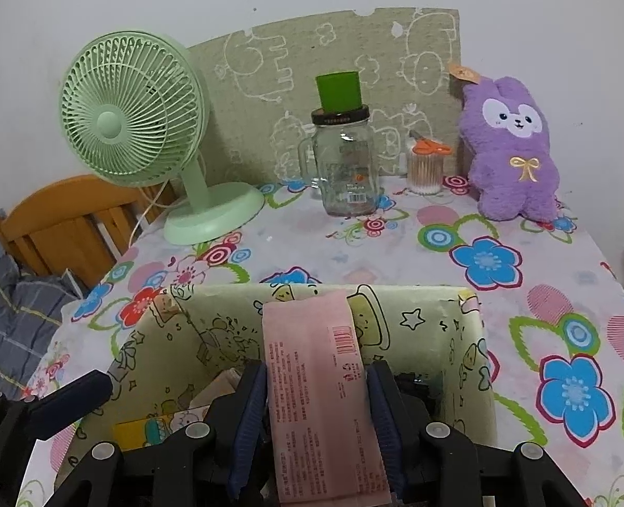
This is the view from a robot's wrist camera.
- Report the depth value at the spot at (441, 251). Report lengths in inches. Round it.
- 13 in
- depth from camera for the spot at (275, 323)
Report lengths in inches. Round it.
- 5 in
- Does the camera see the spot at (278, 270) at a greater distance than the spot at (435, 333)? Write 1 for yes and 0 for no.
- 1
- what depth is the spot at (283, 48) at
Report lengths in inches. Round it.
- 17 in
- What's the z-distance of the spot at (125, 336) from the camera? Report lengths in inches. Round it.
- 12 in
